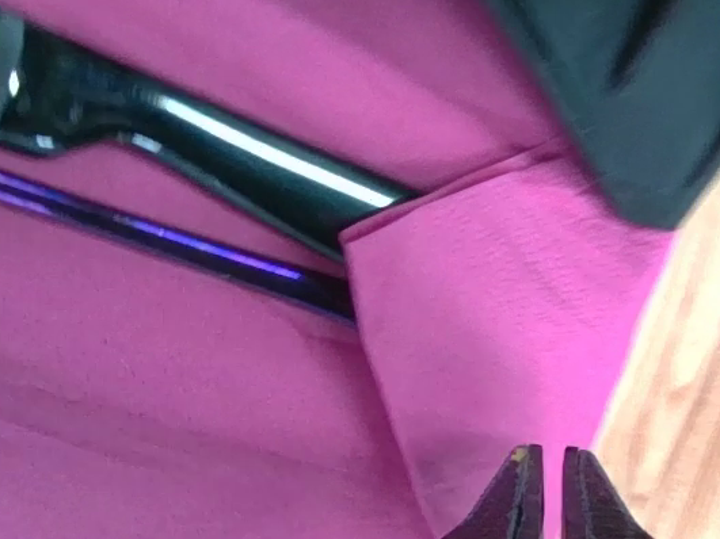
> Checking: how far is the paper napkin at (44,413) from my camera right now in millimeters? Roughly is fine. Return JSON.
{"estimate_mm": 154}
> Report the depth value at the purple spoon at (105,214). Report lengths in millimeters. Roughly is fine. Return JSON.
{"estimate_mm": 152}
> Compute the norm of the vector from the paper napkin at (44,413) to the surface at (324,140). Report lengths in millimeters. Roughly is fine. Return JSON.
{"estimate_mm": 64}
> I'd like to know the distance between the black knife at (195,133) and the purple spoon at (105,214). Report lengths in millimeters. Roughly is fine. Return JSON.
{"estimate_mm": 19}
> From this vantage point, how far off is the black knife at (195,133) in millimeters? Roughly is fine. Return JSON.
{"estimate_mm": 151}
> Estimate the true distance between the surface at (694,163) and the surface at (52,436). Report lengths in millimeters. Roughly is fine. Return JSON.
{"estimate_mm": 117}
